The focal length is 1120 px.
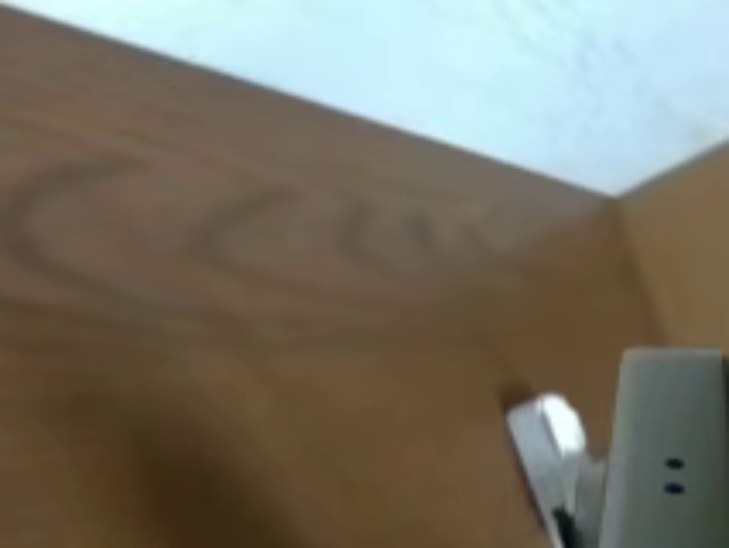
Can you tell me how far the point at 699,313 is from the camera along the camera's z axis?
1107 millimetres

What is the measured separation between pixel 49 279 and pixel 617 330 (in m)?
0.647

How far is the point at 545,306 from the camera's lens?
88.7cm

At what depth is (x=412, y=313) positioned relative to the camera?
0.705 metres

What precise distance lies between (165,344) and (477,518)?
23.7 cm

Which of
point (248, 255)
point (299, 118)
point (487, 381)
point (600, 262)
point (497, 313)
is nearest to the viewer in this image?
point (248, 255)

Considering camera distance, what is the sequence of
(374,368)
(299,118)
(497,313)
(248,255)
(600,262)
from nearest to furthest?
(248,255) < (374,368) < (299,118) < (497,313) < (600,262)

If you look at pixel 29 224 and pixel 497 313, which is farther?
pixel 497 313

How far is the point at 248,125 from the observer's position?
0.645m

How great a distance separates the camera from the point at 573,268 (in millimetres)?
976

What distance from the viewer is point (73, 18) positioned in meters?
0.555

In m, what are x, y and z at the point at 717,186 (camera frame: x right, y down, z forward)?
(0.359, -0.092, 1.105)

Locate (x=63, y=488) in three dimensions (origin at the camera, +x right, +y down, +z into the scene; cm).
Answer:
(-10.4, 7.8, 43.5)

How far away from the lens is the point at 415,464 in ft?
2.075

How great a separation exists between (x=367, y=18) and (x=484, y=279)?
24.5cm

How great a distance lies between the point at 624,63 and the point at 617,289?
12.51 inches

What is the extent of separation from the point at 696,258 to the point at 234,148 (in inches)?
25.06

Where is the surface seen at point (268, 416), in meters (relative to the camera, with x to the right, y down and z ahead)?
(-0.042, 0.067, 0.545)

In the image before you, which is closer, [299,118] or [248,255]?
[248,255]

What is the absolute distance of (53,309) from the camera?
0.470m

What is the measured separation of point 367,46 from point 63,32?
0.177 metres

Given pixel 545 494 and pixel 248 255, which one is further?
pixel 545 494

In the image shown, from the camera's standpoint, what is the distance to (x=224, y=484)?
502 millimetres
